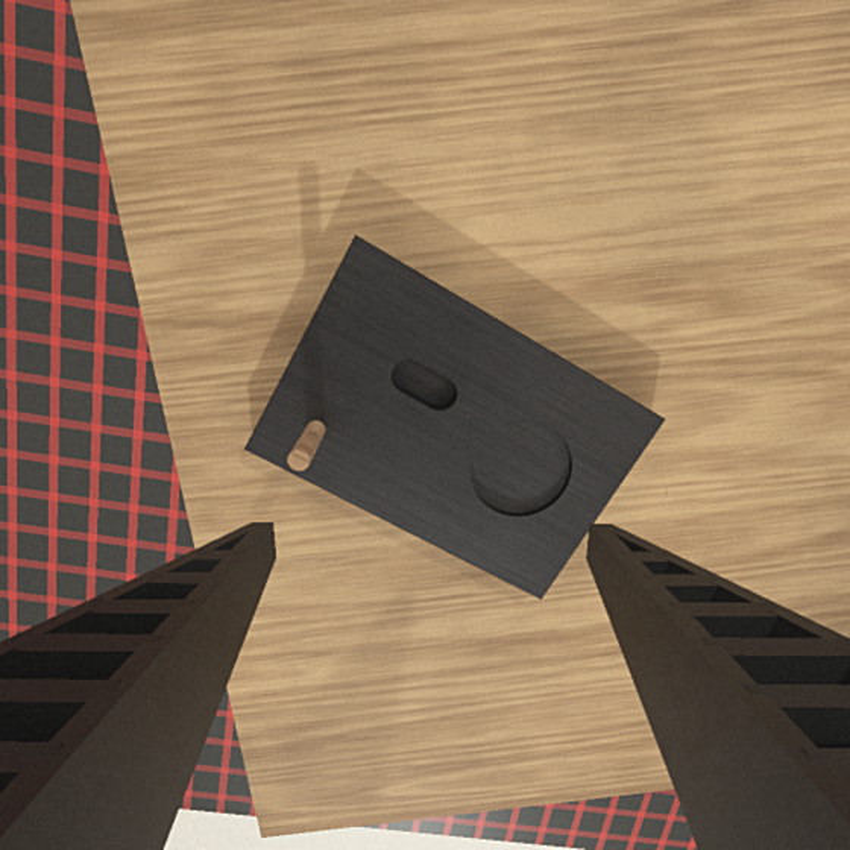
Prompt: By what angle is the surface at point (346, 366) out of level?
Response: approx. 0°

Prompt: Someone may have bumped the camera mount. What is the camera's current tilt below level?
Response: approx. 75°

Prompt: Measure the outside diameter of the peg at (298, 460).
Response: approx. 6 millimetres

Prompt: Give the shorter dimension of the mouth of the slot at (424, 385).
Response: approx. 11 millimetres

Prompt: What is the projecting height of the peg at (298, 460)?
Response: approx. 32 millimetres

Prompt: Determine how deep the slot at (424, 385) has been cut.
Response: approx. 10 millimetres

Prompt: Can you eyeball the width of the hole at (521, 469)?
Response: approx. 35 millimetres

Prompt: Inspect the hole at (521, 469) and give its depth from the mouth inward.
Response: approx. 3 millimetres

